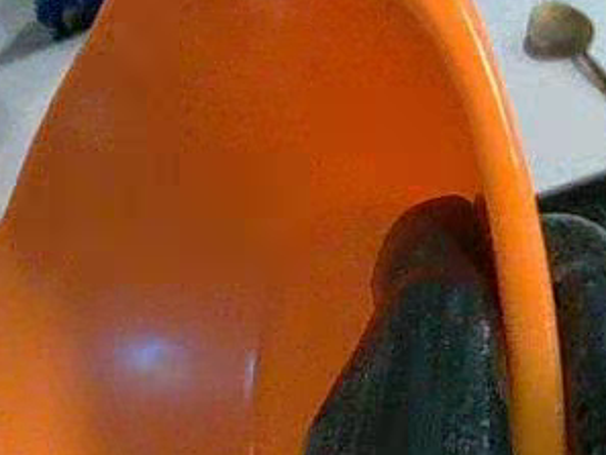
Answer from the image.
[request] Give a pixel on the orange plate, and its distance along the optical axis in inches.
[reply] (217, 307), 8 in
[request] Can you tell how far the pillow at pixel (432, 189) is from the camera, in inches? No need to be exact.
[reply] I don't see a pillow.
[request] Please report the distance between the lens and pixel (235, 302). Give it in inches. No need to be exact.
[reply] Roughly 8 in from the viewpoint.
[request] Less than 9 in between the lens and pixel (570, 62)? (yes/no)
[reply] No.
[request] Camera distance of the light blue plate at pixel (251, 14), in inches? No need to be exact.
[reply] I can't tell, because I don't see any light blue plate.
